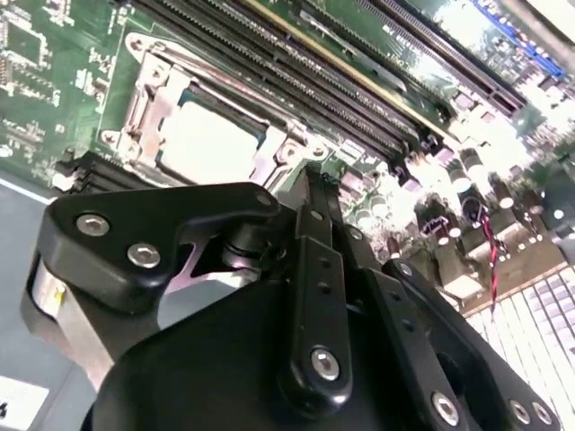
point (361,354) depth (centimeters)	7.8
direct distance point (470,162)–point (262,67) (centimeters)	10.5
measured distance point (361,354) to point (239,196) (centimeters)	5.6
point (185,205) distance from lens (centimeters)	9.3
point (239,196) z-depth (centimeters)	10.8
point (262,67) z distance from camera (centimeters)	15.0
point (282,252) distance from viewpoint (centimeters)	10.5
measured distance point (185,205) to point (466,241) (centimeters)	16.4
